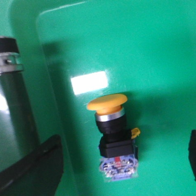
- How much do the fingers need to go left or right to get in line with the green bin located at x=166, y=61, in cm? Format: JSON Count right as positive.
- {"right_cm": 3.9}
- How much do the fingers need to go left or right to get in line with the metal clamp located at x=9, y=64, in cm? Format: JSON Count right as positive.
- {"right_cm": -8.5}
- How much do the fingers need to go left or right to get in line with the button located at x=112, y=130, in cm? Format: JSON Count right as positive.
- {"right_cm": -1.4}
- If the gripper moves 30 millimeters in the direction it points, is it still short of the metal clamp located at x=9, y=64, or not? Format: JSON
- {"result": true}
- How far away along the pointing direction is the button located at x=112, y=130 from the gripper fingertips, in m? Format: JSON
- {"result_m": 0.060}
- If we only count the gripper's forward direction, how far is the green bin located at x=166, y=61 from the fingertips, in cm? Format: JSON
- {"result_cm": 10.4}
